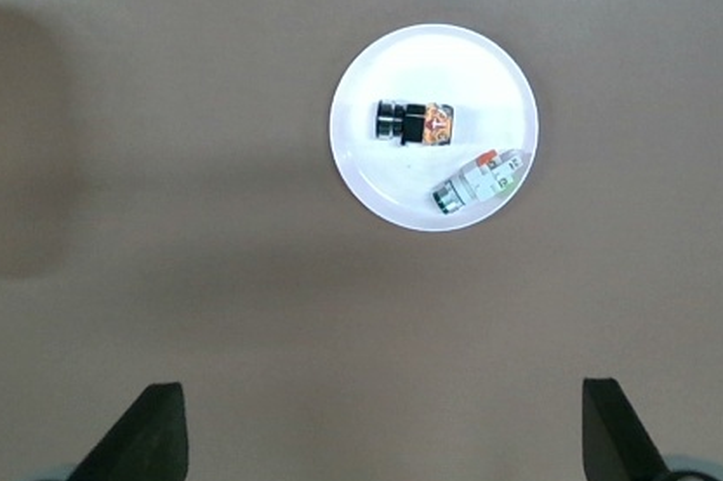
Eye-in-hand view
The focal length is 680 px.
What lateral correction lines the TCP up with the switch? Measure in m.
right: 0.060
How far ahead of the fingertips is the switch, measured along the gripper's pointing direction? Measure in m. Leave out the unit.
0.417
